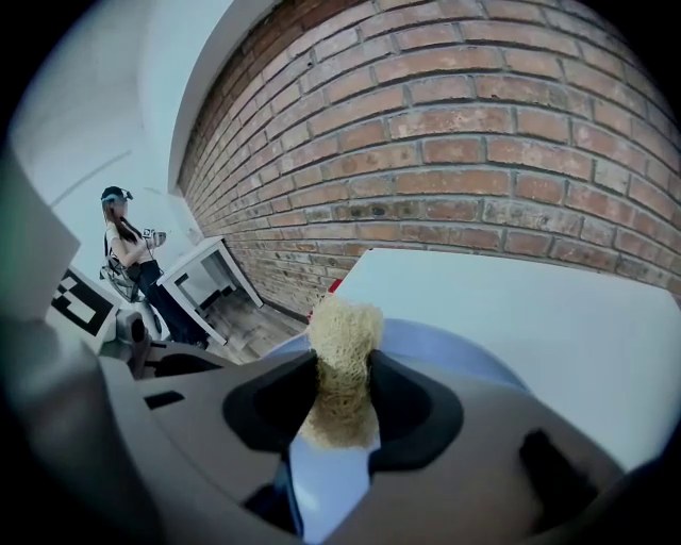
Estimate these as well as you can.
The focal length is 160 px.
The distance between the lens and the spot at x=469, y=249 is 0.313 metres.
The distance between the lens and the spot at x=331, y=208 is 0.454 metres.
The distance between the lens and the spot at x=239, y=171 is 0.563 metres.
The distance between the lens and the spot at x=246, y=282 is 1.375 metres.
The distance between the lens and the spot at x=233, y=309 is 1.579 metres.
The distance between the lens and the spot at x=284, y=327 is 1.220 metres.
